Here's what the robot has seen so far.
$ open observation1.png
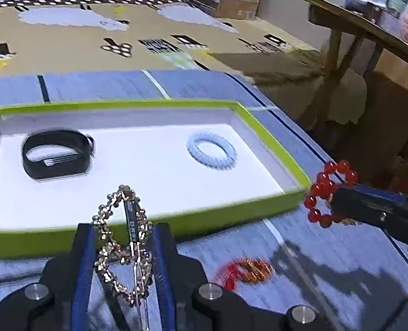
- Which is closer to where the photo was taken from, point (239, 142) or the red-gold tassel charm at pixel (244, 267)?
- The red-gold tassel charm at pixel (244, 267).
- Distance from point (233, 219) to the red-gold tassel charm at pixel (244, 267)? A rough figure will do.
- 4 centimeters.
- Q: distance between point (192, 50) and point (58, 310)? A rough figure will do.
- 82 centimeters.
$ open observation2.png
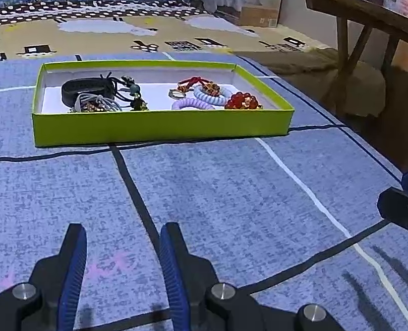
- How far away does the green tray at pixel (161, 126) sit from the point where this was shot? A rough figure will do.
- 29 centimeters.
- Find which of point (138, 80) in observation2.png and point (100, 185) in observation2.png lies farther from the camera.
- Point (138, 80) in observation2.png.
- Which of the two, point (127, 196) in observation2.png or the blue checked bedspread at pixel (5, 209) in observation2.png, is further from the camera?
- Point (127, 196) in observation2.png.
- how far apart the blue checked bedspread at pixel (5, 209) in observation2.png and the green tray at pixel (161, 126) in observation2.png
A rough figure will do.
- 16 centimeters.
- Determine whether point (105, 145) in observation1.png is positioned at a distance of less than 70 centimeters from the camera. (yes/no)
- Yes.
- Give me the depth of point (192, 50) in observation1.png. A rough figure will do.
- 81 centimeters.
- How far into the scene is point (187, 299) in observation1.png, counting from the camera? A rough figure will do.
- 8 centimeters.
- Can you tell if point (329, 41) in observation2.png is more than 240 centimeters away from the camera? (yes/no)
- No.
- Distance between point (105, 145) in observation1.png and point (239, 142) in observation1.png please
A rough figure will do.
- 16 centimeters.
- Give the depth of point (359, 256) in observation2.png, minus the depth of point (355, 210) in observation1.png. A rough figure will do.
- 4 centimeters.
